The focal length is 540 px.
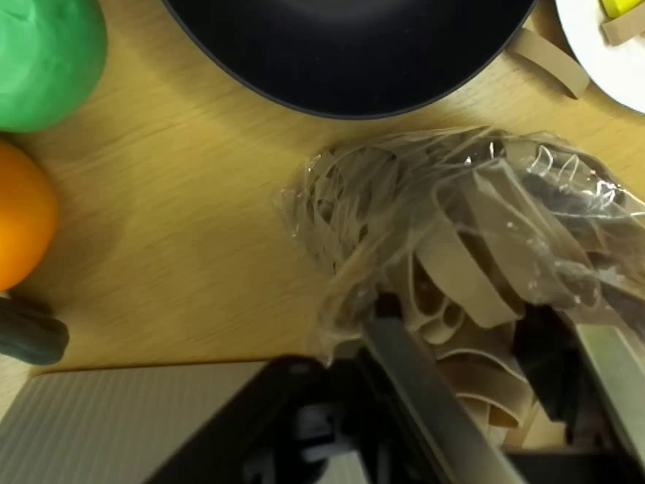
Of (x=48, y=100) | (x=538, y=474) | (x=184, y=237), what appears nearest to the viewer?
(x=538, y=474)

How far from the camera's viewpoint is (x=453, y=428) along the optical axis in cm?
8.7

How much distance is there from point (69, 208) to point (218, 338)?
0.374 feet

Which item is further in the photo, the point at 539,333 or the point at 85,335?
the point at 85,335

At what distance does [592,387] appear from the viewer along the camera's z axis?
11.1 centimetres

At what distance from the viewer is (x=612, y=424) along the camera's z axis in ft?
0.308

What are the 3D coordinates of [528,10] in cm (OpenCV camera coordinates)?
(8.7, -9.7, 22.2)

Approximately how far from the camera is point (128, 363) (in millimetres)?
340

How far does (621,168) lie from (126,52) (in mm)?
299

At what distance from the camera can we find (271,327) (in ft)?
1.134

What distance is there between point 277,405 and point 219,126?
0.212 meters

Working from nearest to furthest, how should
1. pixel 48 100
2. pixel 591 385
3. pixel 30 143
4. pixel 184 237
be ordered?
1. pixel 591 385
2. pixel 48 100
3. pixel 30 143
4. pixel 184 237

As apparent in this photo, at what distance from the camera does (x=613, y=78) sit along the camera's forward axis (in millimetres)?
294

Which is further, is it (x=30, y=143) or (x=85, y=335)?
(x=85, y=335)

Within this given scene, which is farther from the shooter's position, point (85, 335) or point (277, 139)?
point (85, 335)

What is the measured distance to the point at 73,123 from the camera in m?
0.276

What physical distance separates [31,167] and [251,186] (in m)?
0.105

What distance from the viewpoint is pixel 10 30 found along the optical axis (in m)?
0.196

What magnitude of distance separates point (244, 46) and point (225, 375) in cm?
19.7

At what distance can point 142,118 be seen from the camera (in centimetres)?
28.0

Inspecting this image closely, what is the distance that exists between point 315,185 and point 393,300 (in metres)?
0.144

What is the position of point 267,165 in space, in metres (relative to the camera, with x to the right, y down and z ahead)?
(-0.030, -0.042, 0.300)

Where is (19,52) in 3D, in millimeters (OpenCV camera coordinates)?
(-106, -67, 199)
